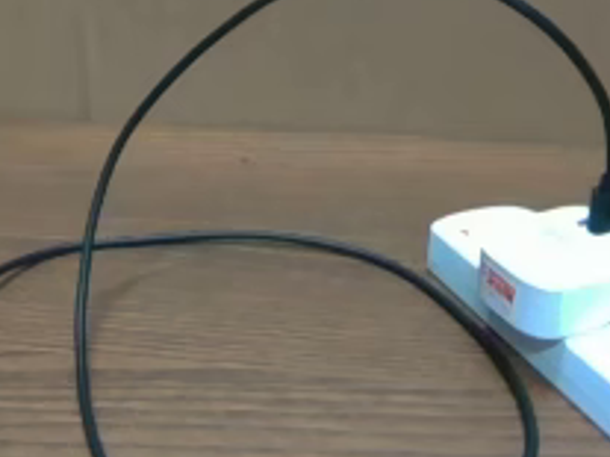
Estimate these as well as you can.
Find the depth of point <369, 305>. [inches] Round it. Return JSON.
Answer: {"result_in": 18}
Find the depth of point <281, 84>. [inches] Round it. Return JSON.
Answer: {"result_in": 24}
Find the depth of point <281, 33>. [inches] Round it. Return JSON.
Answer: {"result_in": 24}
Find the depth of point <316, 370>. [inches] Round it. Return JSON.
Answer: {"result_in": 16}
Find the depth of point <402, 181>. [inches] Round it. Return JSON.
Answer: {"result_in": 22}
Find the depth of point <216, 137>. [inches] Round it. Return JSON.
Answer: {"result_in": 24}
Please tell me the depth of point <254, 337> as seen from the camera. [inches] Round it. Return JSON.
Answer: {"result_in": 17}
